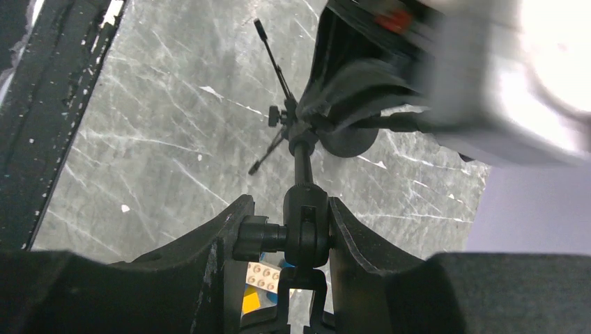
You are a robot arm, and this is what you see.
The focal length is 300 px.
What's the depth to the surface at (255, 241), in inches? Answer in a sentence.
In camera coordinates, the surface at (255, 241) has a depth of 4.6 inches.
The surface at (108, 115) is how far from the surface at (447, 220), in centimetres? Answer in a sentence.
The distance separating the surface at (447, 220) and the surface at (108, 115) is roughly 60.5 centimetres.
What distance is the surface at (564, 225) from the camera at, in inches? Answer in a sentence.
Measured from the camera, the surface at (564, 225) is 20.4 inches away.
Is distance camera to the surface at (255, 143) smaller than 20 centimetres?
no
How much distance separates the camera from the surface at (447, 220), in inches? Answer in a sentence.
In this image, the depth of the surface at (447, 220) is roughly 23.9 inches.
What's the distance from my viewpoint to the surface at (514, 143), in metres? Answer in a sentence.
The camera is separated from the surface at (514, 143) by 0.074 metres.
